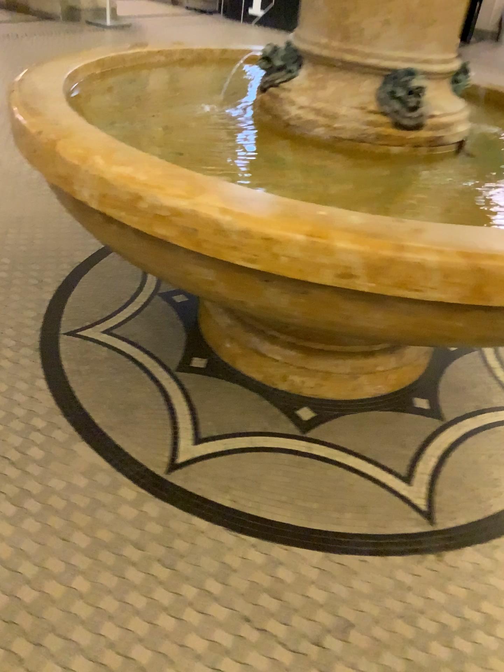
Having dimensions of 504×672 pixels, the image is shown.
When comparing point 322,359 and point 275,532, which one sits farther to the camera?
point 322,359

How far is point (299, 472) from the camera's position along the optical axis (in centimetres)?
151

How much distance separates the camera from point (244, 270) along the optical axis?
1.01 metres

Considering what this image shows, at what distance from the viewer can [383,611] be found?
121 cm

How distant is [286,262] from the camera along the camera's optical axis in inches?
36.5

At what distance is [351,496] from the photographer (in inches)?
57.4

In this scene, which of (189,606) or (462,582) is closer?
(189,606)

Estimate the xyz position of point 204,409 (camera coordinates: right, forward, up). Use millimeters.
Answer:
(-139, 1668, -243)

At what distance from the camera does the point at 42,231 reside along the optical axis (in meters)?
2.47

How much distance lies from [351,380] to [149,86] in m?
1.19

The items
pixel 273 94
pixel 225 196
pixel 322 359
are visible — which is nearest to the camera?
pixel 225 196

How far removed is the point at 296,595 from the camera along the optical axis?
4.00 feet

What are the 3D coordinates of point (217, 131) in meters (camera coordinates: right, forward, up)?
(-0.10, 1.63, 0.58)

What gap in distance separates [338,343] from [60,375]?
849 millimetres

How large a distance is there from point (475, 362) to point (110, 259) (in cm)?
149

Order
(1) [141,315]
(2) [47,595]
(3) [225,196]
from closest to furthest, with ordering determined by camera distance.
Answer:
1. (3) [225,196]
2. (2) [47,595]
3. (1) [141,315]

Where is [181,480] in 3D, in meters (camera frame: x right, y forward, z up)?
(-0.18, 1.44, -0.39)

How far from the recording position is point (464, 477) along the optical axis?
5.10ft

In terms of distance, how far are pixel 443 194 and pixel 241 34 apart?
57.2 inches

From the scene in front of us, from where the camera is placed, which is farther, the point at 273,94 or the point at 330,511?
the point at 273,94

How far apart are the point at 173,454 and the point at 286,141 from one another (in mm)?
924

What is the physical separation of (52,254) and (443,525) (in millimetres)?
1789

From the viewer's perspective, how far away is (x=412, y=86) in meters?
1.42
